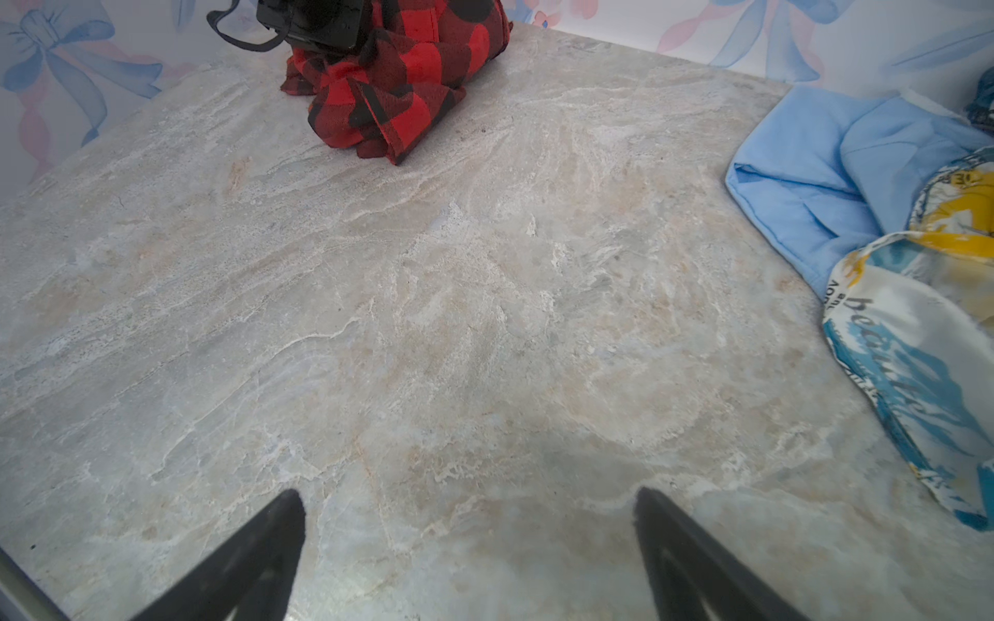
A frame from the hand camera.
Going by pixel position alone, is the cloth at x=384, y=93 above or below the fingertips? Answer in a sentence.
In the shot, the cloth at x=384, y=93 is above the fingertips.

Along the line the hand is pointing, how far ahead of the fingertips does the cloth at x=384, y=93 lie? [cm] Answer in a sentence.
The approach depth from the fingertips to the cloth at x=384, y=93 is about 32.0cm.

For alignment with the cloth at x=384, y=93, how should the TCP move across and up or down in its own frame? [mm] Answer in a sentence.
The sideways and vertical offset from the gripper's axis to the cloth at x=384, y=93 is 80mm left and 109mm up.

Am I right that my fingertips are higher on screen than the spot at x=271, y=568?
Yes.

